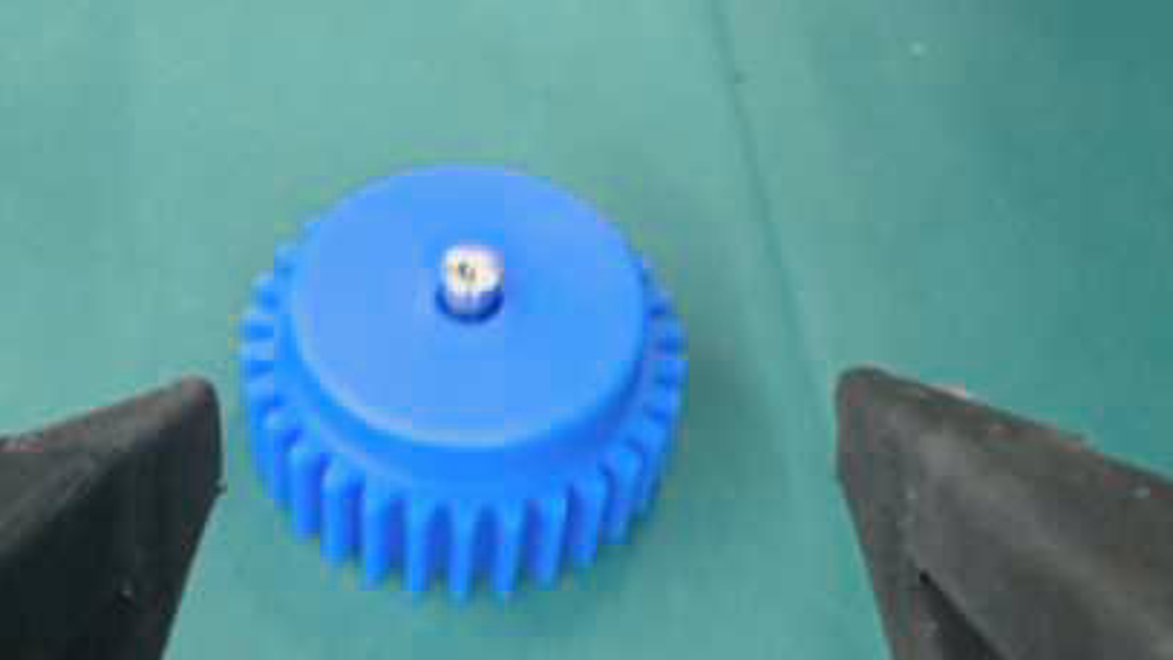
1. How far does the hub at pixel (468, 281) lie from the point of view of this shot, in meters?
about 0.364 m
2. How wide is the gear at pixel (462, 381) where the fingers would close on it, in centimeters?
about 8.8 cm
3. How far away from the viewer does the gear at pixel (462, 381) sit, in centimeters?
about 35.6 cm
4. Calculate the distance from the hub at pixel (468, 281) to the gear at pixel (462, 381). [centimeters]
about 2.1 cm
